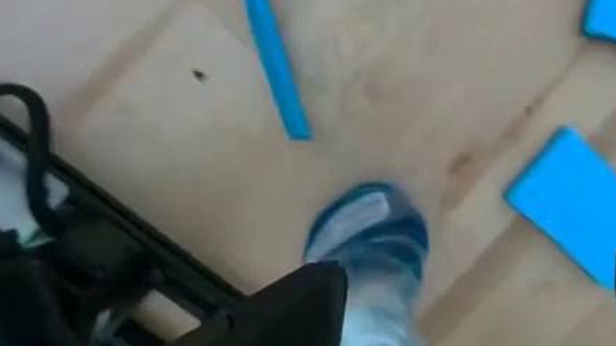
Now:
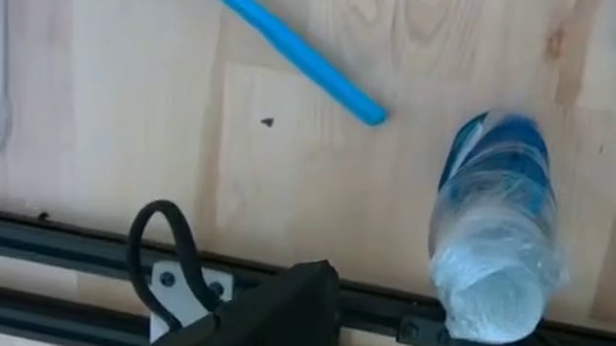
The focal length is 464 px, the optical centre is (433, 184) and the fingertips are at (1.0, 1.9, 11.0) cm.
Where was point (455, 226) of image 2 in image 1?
[360, 292]
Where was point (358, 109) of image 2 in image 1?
[288, 117]
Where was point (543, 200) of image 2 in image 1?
[415, 292]
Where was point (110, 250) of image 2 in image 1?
out of view
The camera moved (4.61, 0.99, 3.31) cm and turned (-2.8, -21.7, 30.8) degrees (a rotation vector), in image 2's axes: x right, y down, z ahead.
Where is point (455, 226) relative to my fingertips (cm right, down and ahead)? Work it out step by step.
Same point in image 1: (360, 292)
Lens distortion: small
Corrected for the turn = (360, 292) rotated by (2.8, 21.7, -30.8) degrees = (592, 248)
Parallax in x = 592 - 455 = 137 px
Pixels from centre = 592 - 433 = 159 px
Depth = (focal length * move right - pixels from centre * move ahead) / parallax = (464 * 4.61 - 159 * 3.31) / 137 = (2139.04 - 526.29) / 137 = 1612.75 / 137 = 11.8 cm
Right of the camera = (x - centre x) * depth / focal length = (455 - 433) * 11.8 / 464 = 0.6 cm
Down from the camera = (y - centre y) * depth / focal length = (226 - 184) * 11.8 / 464 = 1.1 cm
Offset = (right, down, depth) - fingertips = (0.6, 1.1, 11.8) - (1.0, 1.9, 11.0) = (-0.4, -0.8, 0.8) cm
If I closed now, would that point be between the fingertips? maybe
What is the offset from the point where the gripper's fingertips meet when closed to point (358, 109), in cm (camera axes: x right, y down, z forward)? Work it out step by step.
Same point in image 1: (288, 117)
Lens distortion: small
Corrected for the turn = (288, 117) rotated by (2.8, 21.7, -30.8) degrees = (441, 134)
Parallax in x = 441 - 358 = 83 px
Pixels from centre = 441 - 433 = 8 px
Depth = (focal length * move right - pixels from centre * move ahead) / parallax = (464 * 4.61 - 8 * 3.31) / 83 = (2139.04 - 26.48) / 83 = 2112.56 / 83 = 25.5 cm
Right of the camera = (x - centre x) * depth / focal length = (358 - 433) * 25.5 / 464 = -4.1 cm
Down from the camera = (y - centre y) * depth / focal length = (109 - 184) * 25.5 / 464 = -4.1 cm
Offset = (right, down, depth) - fingertips = (-4.1, -4.1, 25.5) - (1.0, 1.9, 11.0) = (-5.1, -6.0, 14.5) cm
If I closed now, would that point be between the fingertips? no
